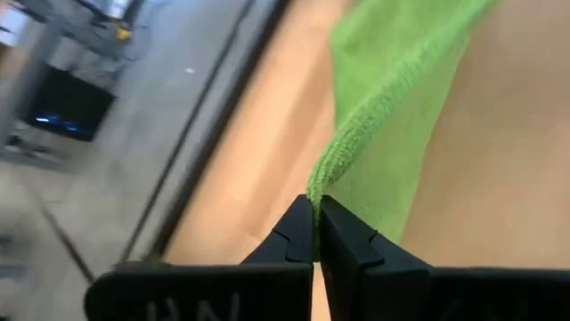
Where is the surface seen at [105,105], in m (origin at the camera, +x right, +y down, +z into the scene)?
(-1.556, -0.493, 2.442)

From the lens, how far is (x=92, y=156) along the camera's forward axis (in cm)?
239.2

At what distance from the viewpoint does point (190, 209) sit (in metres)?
0.447

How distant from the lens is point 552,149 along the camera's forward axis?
251 millimetres

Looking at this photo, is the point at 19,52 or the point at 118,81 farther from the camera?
the point at 118,81

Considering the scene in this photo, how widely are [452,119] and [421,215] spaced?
0.105 m

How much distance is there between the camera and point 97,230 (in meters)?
2.023

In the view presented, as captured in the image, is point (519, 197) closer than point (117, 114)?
Yes

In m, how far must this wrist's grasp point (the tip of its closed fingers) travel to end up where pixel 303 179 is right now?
0.255

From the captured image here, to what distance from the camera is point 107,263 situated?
185.9 centimetres

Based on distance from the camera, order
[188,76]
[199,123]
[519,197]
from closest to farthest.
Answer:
1. [519,197]
2. [199,123]
3. [188,76]

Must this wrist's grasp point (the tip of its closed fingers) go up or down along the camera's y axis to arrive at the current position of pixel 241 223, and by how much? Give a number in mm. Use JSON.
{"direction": "down", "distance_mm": 62}

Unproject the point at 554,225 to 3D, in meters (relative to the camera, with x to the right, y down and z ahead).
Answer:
(0.220, 0.051, 0.236)

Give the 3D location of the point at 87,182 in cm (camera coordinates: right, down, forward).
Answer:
(-161.0, 15.2, 230.0)

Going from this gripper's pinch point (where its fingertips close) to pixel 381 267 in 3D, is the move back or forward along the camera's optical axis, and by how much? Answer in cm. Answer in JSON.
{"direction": "back", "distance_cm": 5.1}

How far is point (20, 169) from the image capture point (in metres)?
2.926

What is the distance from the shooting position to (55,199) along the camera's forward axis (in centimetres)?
244.4

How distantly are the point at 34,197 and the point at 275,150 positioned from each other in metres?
3.222

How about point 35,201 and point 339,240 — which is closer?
point 339,240

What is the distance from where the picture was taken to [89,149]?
2.453 metres

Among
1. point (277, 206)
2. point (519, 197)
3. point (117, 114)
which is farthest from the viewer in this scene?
point (117, 114)

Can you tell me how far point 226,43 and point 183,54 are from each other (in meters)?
0.432

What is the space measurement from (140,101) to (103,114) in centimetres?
41.0

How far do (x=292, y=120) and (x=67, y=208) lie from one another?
2660 millimetres

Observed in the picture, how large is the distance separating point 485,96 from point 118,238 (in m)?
2.148

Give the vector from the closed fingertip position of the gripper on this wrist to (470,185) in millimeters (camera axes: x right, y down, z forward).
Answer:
(165, 2, 163)

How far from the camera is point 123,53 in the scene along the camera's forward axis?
2730 millimetres
